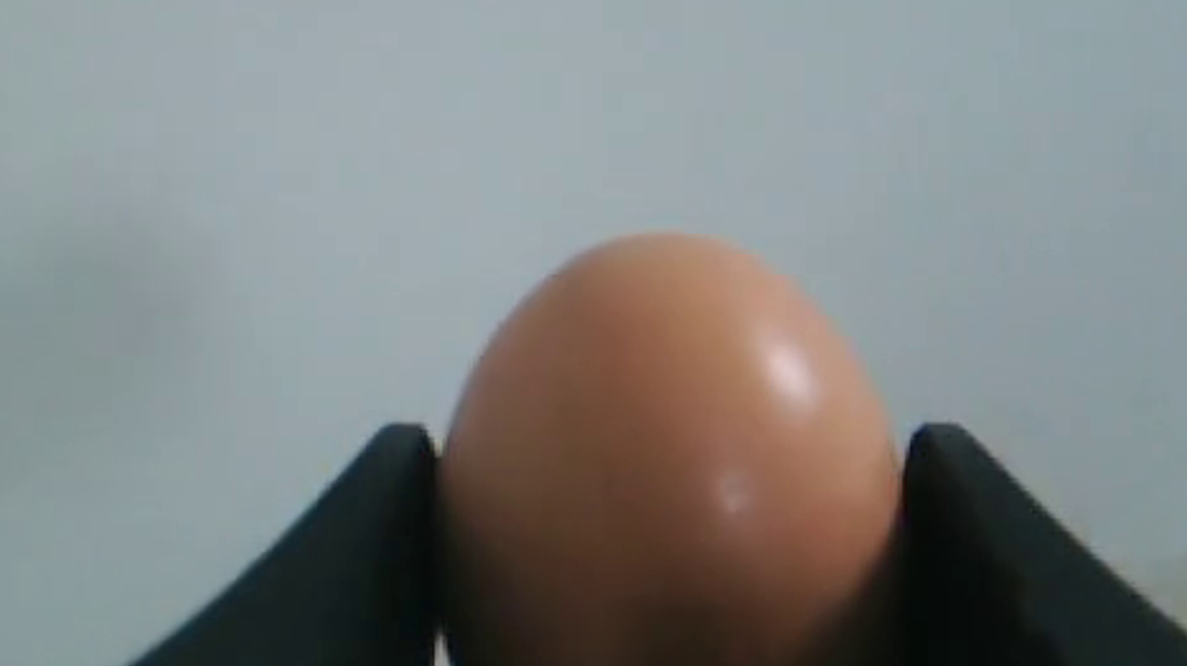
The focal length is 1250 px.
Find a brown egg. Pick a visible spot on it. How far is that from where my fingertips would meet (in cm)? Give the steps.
Where the fingertips would meet: at (673, 514), depth ≈ 12.0 cm
Brown egg: at (669, 463), depth ≈ 9.1 cm
Forward = object depth − fingertip depth = 9.1 − 12.0 = -2.9 cm
Right of the fingertips ≈ 0.0 cm
Down from the fingertips ≈ -1.1 cm
Distance = √(forward² + right² + down²) = √((-2.9)² + 0.0² + (-1.1)²) = 3.1 cm
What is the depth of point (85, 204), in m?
0.392
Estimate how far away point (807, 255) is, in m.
0.443
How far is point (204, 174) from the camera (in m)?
0.396
